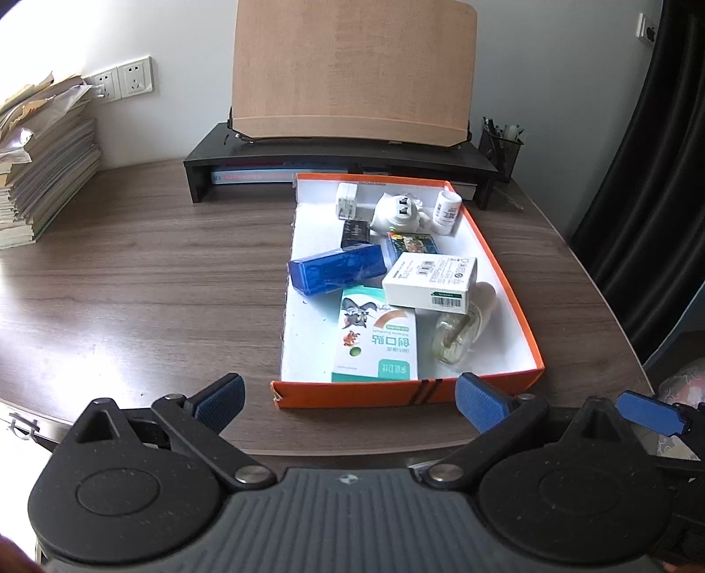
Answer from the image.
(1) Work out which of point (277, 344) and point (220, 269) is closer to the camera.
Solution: point (277, 344)
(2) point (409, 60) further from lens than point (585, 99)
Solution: no
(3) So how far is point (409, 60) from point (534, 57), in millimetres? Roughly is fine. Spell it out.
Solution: three hundred thirty-three millimetres
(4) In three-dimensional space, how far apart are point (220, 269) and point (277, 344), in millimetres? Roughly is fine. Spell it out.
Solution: one hundred thirty-four millimetres
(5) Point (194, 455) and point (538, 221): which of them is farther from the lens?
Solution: point (538, 221)
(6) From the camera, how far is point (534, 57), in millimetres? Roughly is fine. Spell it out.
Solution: four hundred seventy millimetres
